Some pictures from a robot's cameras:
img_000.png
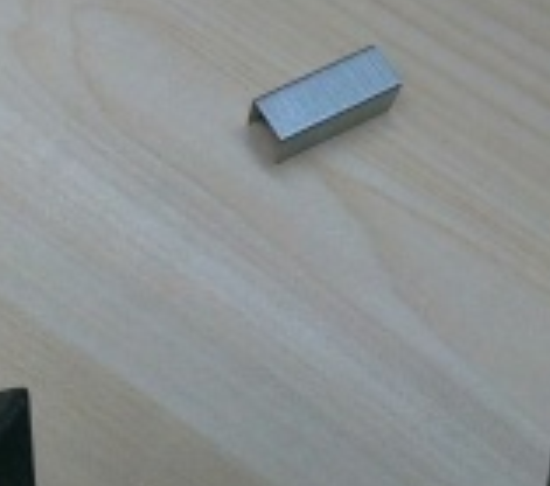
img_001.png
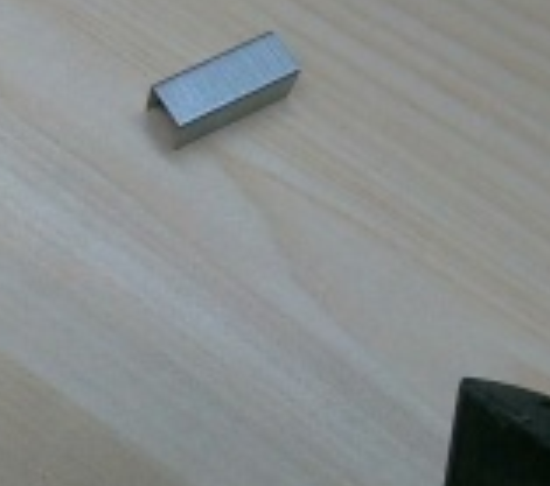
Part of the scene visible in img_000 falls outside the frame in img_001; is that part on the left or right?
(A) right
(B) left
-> B
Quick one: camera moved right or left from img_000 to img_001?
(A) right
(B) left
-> A
